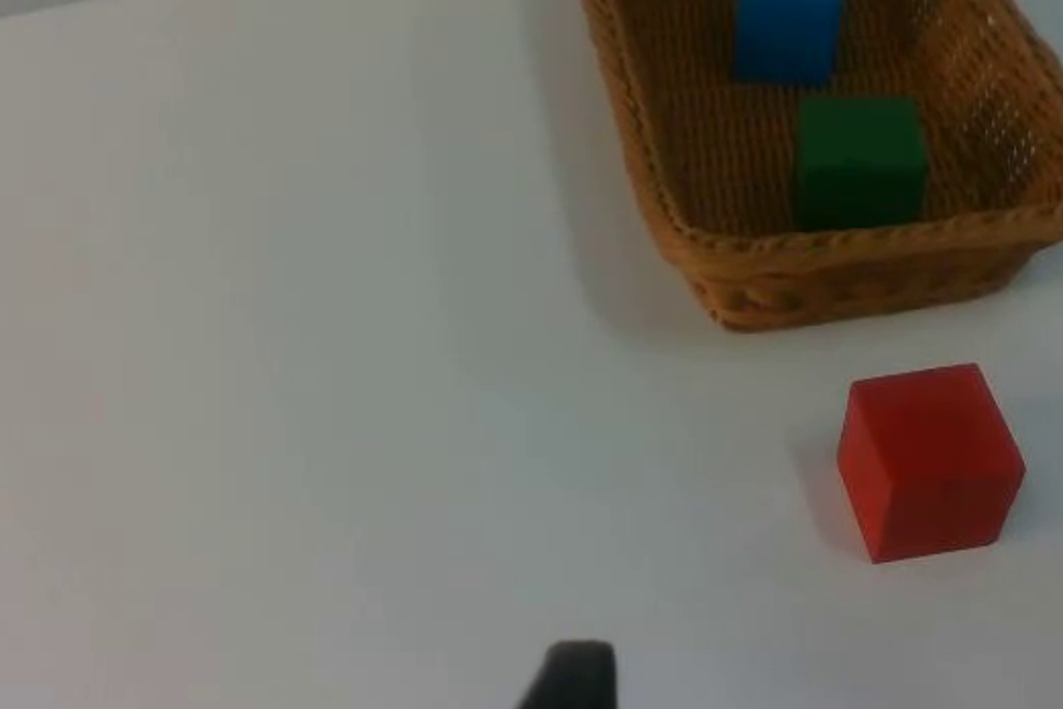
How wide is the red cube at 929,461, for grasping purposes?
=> ~2.7 inches
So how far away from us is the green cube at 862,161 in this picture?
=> ~20.1 inches
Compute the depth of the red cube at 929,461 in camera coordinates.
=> ~17.0 inches
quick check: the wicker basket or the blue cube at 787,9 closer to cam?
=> The wicker basket
